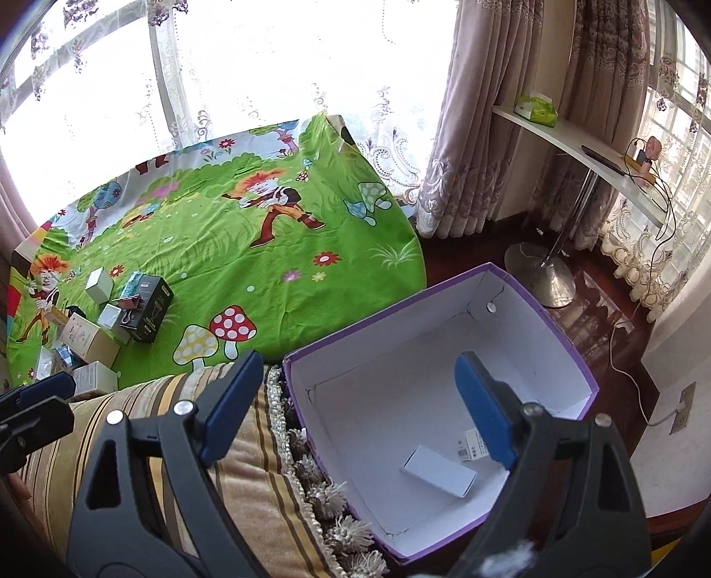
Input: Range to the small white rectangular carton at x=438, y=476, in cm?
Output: 23.5 centimeters or so.
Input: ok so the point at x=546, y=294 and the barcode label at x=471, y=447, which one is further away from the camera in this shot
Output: The point at x=546, y=294 is further.
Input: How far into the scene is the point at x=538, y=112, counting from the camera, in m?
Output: Somewhere near 0.627 meters.
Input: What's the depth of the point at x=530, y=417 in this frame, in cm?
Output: About 6.3 centimeters from the camera.
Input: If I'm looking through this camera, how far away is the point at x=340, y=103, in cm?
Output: 72.7 centimeters or so.
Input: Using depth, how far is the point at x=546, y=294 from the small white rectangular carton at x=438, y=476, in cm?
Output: Approximately 113.6 centimeters.
